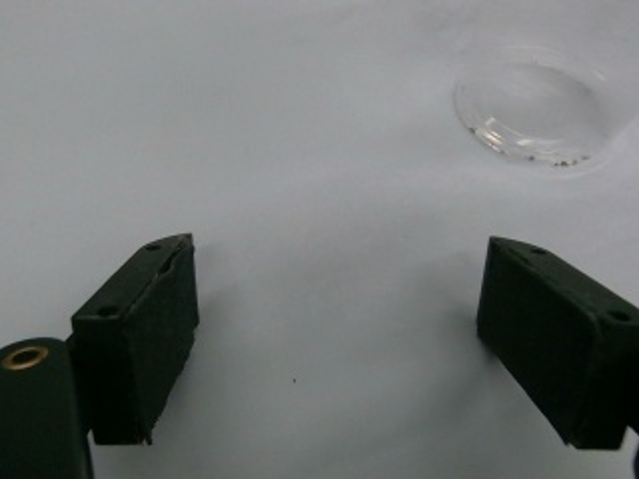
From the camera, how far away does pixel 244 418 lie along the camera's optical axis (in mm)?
94

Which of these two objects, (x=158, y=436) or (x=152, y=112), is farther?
(x=152, y=112)

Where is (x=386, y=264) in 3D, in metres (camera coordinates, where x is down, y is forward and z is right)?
(0.007, 0.114, 0.017)

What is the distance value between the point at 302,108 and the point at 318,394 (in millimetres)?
89

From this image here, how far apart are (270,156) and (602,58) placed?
12.3cm

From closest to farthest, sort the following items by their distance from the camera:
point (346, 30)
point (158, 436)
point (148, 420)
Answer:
point (148, 420) → point (158, 436) → point (346, 30)

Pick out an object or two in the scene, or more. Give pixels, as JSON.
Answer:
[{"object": "clear cup", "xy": [534, 108]}]

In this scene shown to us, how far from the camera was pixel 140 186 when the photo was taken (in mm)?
124

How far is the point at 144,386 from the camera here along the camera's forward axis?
65mm

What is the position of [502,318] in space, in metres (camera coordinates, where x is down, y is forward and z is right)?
(0.015, 0.085, 0.035)

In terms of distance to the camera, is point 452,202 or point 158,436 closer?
point 158,436

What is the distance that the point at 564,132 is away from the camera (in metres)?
0.132

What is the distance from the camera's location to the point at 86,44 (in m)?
0.154

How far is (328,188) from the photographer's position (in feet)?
0.413

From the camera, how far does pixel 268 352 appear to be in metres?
0.102

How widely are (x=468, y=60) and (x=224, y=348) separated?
127mm

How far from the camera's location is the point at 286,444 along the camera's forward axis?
0.302ft

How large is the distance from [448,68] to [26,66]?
0.488 feet
